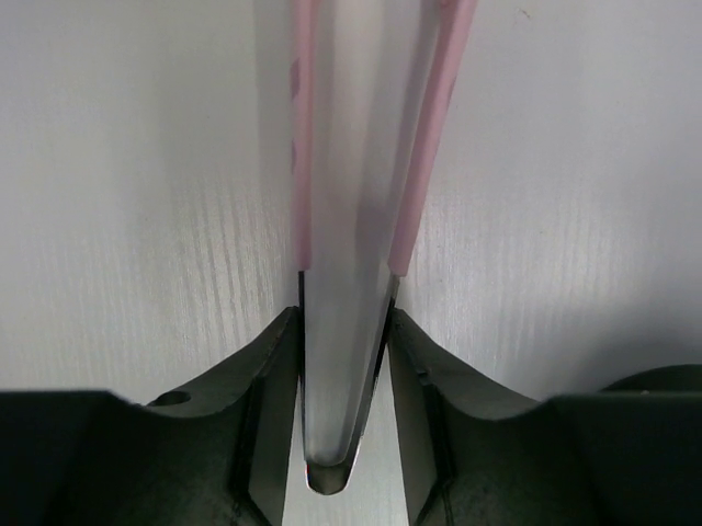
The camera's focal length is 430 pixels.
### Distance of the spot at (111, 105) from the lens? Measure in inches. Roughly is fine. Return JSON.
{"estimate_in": 5}

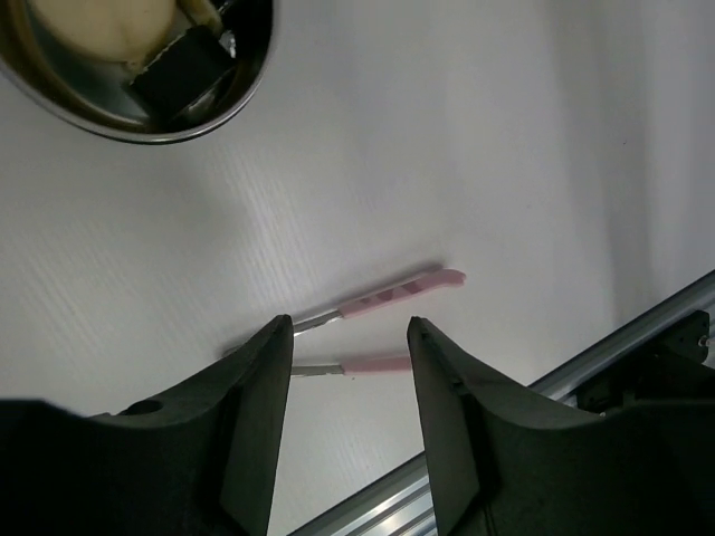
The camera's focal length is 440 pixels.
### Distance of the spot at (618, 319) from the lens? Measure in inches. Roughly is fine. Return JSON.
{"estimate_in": 17}

